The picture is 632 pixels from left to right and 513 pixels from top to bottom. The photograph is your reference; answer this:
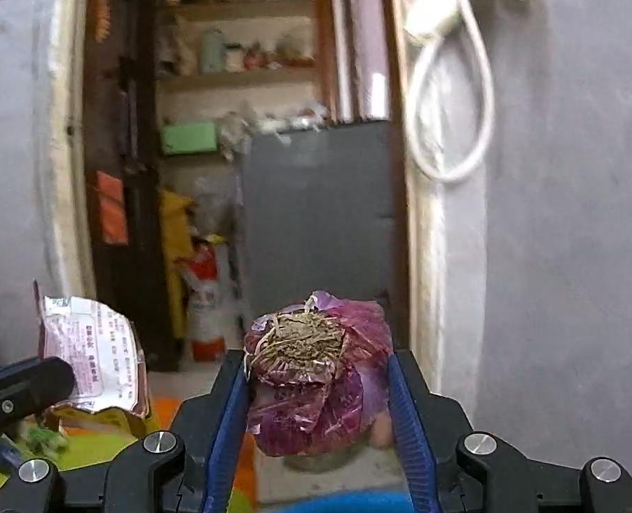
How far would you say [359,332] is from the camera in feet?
0.392

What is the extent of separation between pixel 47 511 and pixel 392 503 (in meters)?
0.404

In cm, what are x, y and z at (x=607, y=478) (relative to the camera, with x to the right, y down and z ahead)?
(5.7, 4.3, 6.1)

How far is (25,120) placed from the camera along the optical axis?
0.674m

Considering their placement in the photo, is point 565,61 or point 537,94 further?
point 537,94

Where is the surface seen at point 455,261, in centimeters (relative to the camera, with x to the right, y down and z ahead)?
(28.5, 1.1, 85.2)

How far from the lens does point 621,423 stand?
1.504ft

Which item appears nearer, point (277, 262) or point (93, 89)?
point (93, 89)

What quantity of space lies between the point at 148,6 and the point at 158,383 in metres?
1.490

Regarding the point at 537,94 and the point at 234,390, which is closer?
the point at 234,390

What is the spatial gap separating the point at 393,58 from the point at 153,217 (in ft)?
3.523

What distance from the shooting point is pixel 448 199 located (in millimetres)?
829

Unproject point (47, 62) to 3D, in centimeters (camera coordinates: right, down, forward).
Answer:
(-53.0, -38.1, 66.5)

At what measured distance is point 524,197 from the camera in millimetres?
693

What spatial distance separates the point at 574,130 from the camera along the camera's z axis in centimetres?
53.3

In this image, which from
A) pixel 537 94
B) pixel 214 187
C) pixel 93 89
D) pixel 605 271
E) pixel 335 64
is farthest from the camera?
pixel 335 64

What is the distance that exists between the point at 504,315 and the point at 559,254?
8.46 inches

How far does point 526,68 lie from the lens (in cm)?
61.9

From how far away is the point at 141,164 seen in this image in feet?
4.899

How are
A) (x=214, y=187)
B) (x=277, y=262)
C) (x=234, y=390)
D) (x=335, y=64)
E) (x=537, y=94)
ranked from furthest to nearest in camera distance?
(x=335, y=64), (x=214, y=187), (x=277, y=262), (x=537, y=94), (x=234, y=390)

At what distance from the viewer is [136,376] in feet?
0.529

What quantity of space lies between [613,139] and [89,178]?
93.2 centimetres

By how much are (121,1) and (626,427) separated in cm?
197.9
